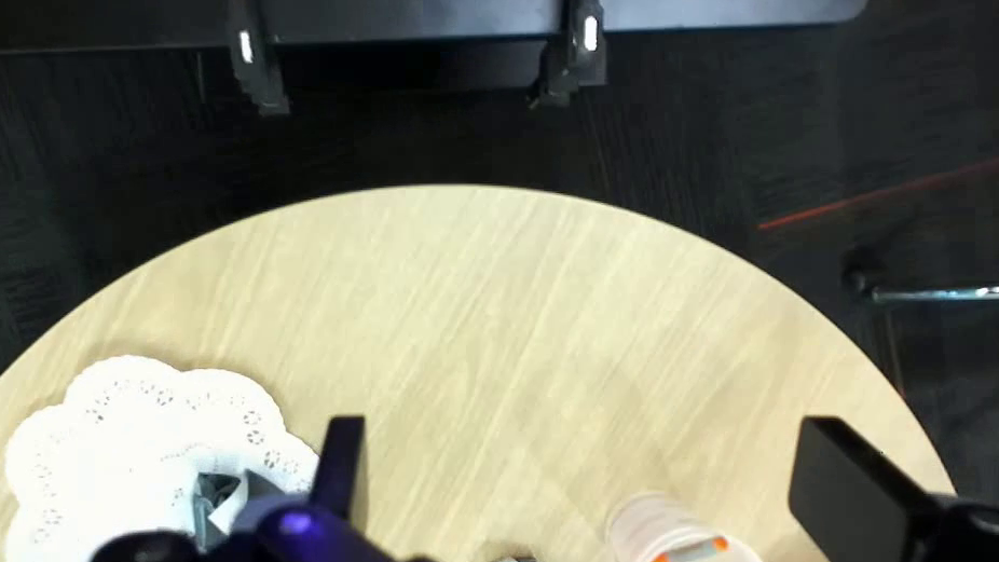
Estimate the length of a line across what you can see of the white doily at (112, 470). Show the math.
Real size: about 21.0 cm
Endpoints: (13, 519), (268, 394)
Size in the image = sqrt((268 - 13)^2 + (519 - 394)^2) = 284 px
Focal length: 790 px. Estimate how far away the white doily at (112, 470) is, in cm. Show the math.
Depth = focal length * real size / size in the image = 790 * 21.0 / 284 = 58.4 cm
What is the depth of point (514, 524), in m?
0.614
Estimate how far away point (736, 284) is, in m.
0.591
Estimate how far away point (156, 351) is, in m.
0.576
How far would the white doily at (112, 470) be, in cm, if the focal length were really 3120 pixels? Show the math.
Depth = focal length * real size / size in the image = 3120 * 21.0 / 284 = 230.7 cm
